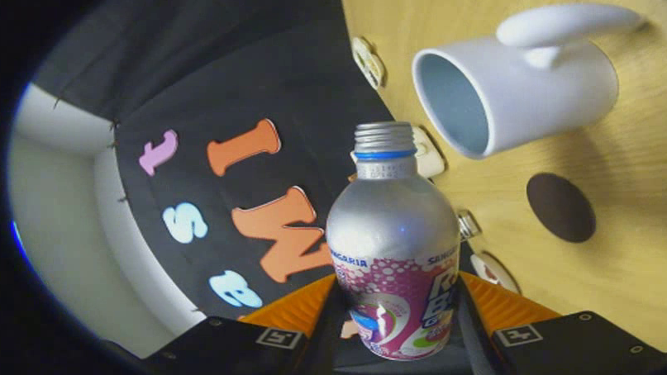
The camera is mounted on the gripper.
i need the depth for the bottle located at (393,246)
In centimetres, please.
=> 9.8 cm.
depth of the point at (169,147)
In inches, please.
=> 30.2 in.
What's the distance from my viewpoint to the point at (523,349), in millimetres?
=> 52 mm.
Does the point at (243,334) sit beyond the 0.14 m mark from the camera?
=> No.
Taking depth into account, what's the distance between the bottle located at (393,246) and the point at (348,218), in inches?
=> 0.9 in.
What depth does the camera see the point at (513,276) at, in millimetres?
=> 364 mm.
